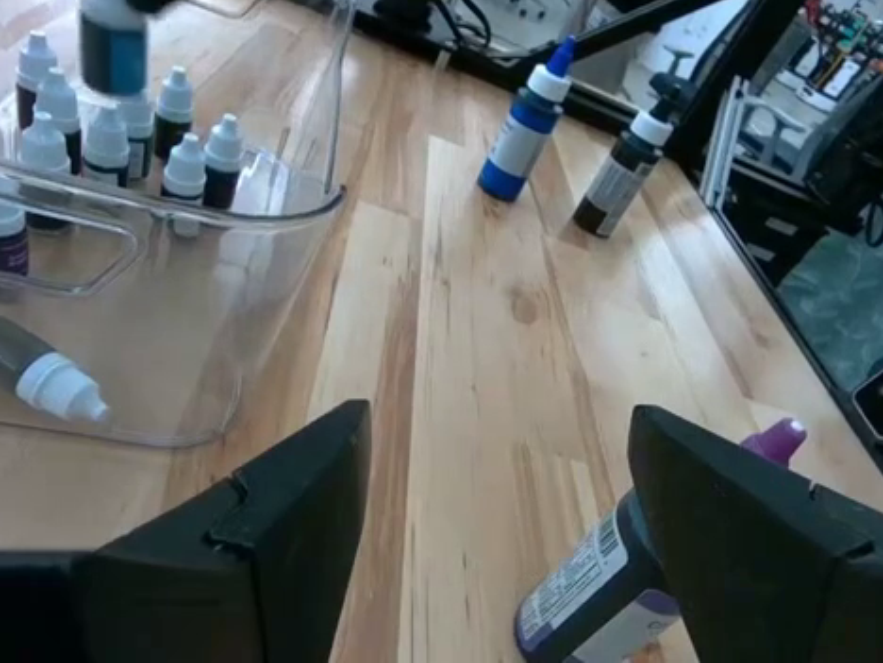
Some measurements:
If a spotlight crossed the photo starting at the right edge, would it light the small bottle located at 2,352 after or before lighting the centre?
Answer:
after
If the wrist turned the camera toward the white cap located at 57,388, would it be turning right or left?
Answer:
left
